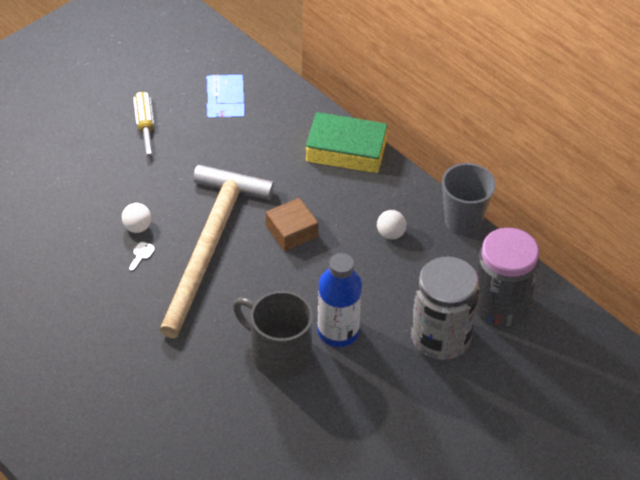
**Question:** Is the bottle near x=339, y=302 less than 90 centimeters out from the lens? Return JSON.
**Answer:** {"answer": false}

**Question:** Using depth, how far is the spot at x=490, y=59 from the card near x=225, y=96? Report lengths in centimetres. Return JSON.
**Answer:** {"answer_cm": 51}

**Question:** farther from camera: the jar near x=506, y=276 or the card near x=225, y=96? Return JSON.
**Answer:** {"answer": "card"}

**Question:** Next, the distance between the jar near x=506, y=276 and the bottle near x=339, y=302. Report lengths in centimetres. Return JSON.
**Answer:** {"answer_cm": 22}

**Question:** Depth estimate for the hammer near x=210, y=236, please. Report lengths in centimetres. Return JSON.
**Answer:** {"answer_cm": 210}

